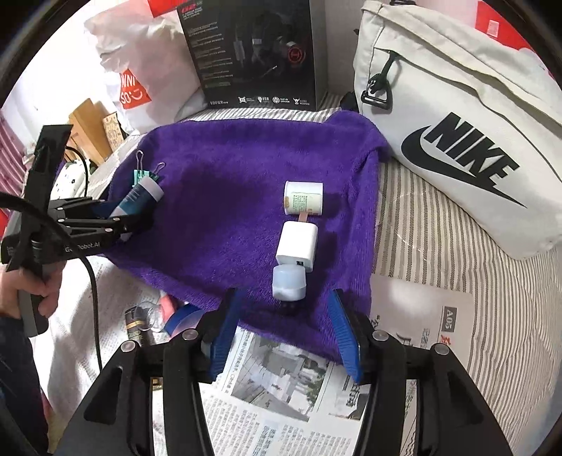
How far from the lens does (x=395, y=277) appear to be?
0.519 feet

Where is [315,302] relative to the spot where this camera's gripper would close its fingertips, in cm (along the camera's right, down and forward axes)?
(2.1, 1.0, 2.3)

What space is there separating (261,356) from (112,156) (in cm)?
50.4

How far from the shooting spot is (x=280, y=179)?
217 mm

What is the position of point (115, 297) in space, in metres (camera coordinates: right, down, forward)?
(-0.187, 0.064, 0.177)

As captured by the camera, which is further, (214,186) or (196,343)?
(214,186)

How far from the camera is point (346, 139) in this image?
0.668 ft

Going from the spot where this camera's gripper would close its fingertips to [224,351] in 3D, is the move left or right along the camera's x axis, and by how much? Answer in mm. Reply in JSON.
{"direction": "left", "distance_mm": 26}

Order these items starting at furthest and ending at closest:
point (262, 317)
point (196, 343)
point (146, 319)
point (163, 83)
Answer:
point (163, 83) > point (146, 319) > point (262, 317) > point (196, 343)

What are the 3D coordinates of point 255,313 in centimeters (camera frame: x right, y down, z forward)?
(-1.8, 4.6, 12.9)

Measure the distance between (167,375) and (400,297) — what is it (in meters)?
0.158

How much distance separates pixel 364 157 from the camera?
7.33 inches

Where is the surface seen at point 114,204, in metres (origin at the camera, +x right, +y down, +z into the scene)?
(-0.207, -0.042, 0.200)

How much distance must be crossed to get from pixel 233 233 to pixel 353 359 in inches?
5.92

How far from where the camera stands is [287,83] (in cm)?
26.4

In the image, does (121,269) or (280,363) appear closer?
(280,363)

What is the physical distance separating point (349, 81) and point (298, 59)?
0.125 meters

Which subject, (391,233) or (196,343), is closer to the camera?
(196,343)

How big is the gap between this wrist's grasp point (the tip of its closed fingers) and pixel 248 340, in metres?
0.053

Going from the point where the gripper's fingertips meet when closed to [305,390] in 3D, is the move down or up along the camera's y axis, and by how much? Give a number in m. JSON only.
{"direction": "down", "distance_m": 0.071}

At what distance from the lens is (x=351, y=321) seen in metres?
0.084

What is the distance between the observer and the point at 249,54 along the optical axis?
0.752 feet

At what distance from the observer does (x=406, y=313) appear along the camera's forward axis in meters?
0.139

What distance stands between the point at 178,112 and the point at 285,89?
21.0 cm

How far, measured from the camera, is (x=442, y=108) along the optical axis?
128 millimetres

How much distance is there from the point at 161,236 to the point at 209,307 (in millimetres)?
118

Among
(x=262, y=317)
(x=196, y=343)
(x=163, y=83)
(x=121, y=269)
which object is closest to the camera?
(x=196, y=343)
